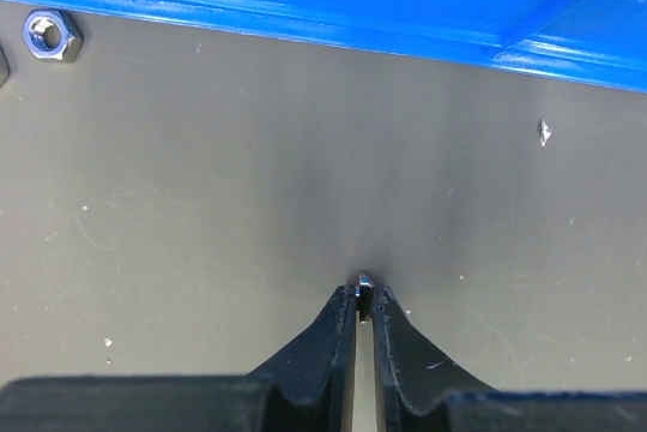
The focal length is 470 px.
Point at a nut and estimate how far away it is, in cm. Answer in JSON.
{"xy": [52, 37], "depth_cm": 13.6}
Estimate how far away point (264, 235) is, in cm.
14.7
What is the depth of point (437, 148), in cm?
14.2
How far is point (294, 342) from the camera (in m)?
0.10
